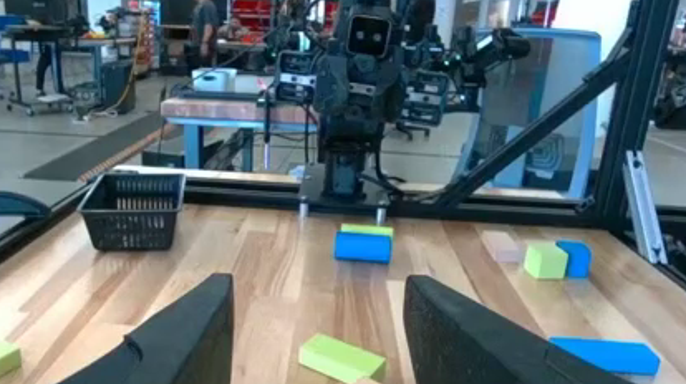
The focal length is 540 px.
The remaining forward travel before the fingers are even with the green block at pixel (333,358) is 256 mm.
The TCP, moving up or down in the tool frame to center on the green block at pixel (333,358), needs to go 196 mm down.
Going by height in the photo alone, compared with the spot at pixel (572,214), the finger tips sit lower.
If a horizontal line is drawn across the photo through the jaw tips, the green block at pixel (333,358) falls below it.
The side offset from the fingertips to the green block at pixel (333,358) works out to 30 mm to the right.
